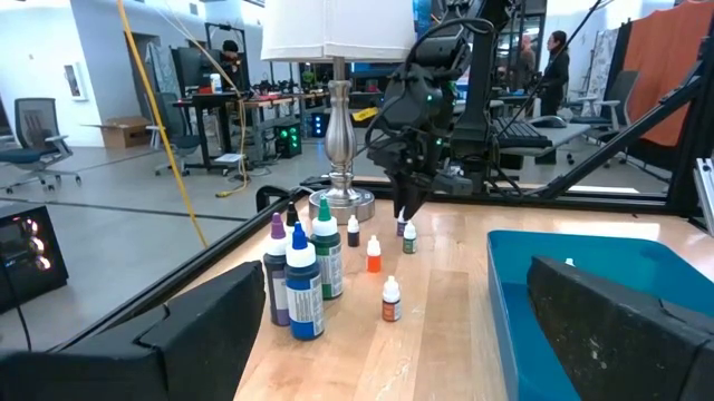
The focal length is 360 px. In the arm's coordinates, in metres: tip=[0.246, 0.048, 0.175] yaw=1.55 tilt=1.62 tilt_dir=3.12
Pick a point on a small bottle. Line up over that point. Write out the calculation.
Small bottle: at (391, 295)
Spot straight below the gripper: below the picture
Offset right in the picture: about 0.018 m
Offset up in the picture: about 0.236 m
Picture right, in the arm's axes = (cos(yaw), sin(yaw)) = (cos(1.55), sin(1.55)) = (0.021, 1.000)
Picture up, in the arm's axes = (-sin(yaw), cos(yaw)) = (-1.000, 0.021)
Move = offset right * picture right + offset up * picture up = 0.018 * (0.021, 1.000) + 0.236 * (-1.000, 0.021) = (-0.236, 0.023) m
New position = tip + move = (0.246, 0.048) + (-0.236, 0.023) = (0.010, 0.071) m
Distance to move = sqrt((-0.236)^2 + 0.023^2) = 0.237 m
Lined up before the move (within 0.02 m)? 0.237 >= 0.02, so no
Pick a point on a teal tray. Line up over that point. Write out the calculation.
Teal tray: at (636, 262)
Spot straight below the gripper: below the picture
Offset right in the picture: about 0.288 m
Offset up in the picture: about 0.257 m
Picture right, in the arm's axes = (cos(yaw), sin(yaw)) = (cos(1.55), sin(1.55)) = (0.021, 1.000)
Picture up, in the arm's axes = (-sin(yaw), cos(yaw)) = (-1.000, 0.021)
Move = offset right * picture right + offset up * picture up = 0.288 * (0.021, 1.000) + 0.257 * (-1.000, 0.021) = (-0.251, 0.293) m
New position = tip + move = (0.246, 0.048) + (-0.251, 0.293) = (-0.005, 0.341) m
Distance to move = sqrt((-0.251)^2 + 0.293^2) = 0.386 m
Lined up before the move (within 0.02 m)? 0.386 >= 0.02, so no
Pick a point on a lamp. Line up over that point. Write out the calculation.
Lamp: at (338, 32)
Spot straight below the gripper: below the picture
Offset right in the picture: about -0.039 m
Offset up in the picture: about 0.418 m
Picture right, in the arm's axes = (cos(yaw), sin(yaw)) = (cos(1.55), sin(1.55)) = (0.021, 1.000)
Picture up, in the arm's axes = (-sin(yaw), cos(yaw)) = (-1.000, 0.021)
Move = offset right * picture right + offset up * picture up = -0.039 * (0.021, 1.000) + 0.418 * (-1.000, 0.021) = (-0.419, -0.030) m
New position = tip + move = (0.246, 0.048) + (-0.419, -0.030) = (-0.173, 0.018) m
Distance to move = sqrt((-0.419)^2 + (-0.030)^2) = 0.420 m
Lined up before the move (within 0.02 m)? 0.420 >= 0.02, so no
